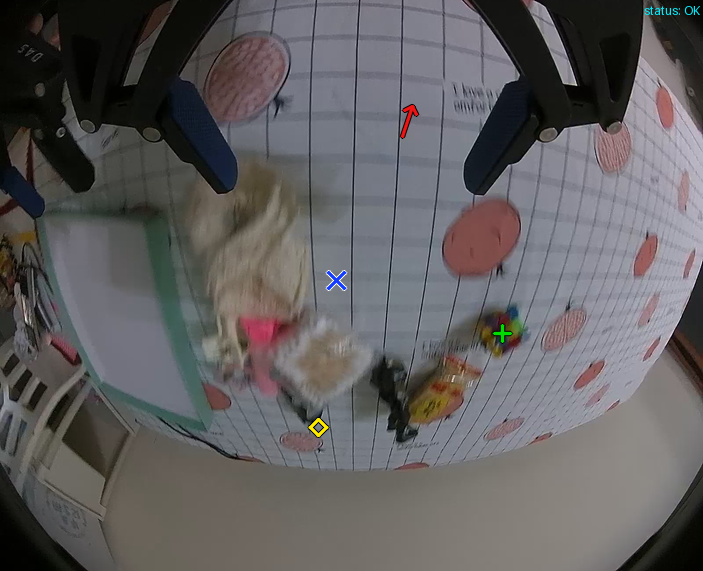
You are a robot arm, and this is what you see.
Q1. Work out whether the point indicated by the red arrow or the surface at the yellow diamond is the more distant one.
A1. That's the surface at the yellow diamond.

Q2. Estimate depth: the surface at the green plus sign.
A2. Looks like 0.202 m.

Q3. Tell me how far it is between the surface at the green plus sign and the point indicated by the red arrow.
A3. Somewhere around 0.193 m.

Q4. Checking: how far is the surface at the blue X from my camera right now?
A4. Roughly 0.214 m from the viewpoint.

